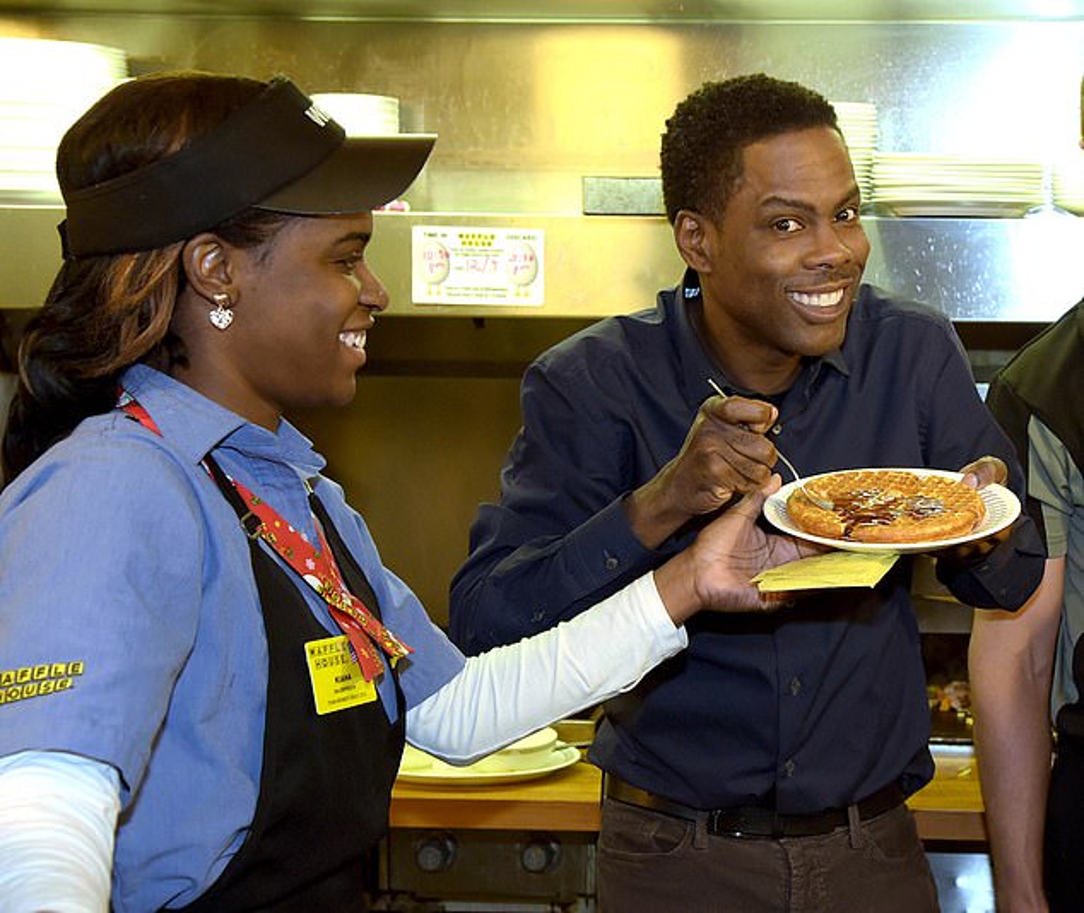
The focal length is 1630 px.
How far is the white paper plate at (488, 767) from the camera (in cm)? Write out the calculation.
Opposite edges: (402, 767), (574, 763)
Physical size: about 32.7 cm
Apparent size = sqrt((574 - 402)^2 + (767 - 763)^2) = 172 px
Distance = focal length * physical size / apparent size = 1630 * 32.7 / 172 = 309.9 cm
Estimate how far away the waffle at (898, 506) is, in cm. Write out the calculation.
Opposite edges: (786, 506), (985, 506)
Physical size: about 22.4 cm
Apparent size = 985 - 786 = 199 px
Distance = focal length * physical size / apparent size = 1630 * 22.4 / 199 = 183.5 cm
